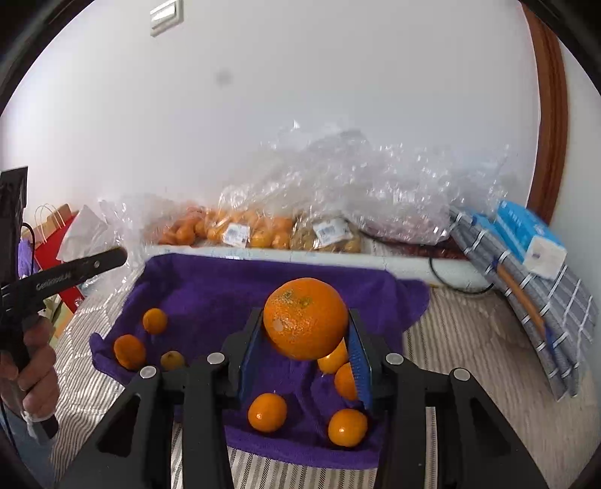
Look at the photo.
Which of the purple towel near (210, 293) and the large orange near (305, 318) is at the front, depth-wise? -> large orange
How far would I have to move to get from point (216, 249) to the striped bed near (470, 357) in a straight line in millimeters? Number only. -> 366
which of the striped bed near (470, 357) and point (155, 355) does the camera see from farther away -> point (155, 355)
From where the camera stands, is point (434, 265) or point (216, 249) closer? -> point (434, 265)
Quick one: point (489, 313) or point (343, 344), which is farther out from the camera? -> point (489, 313)
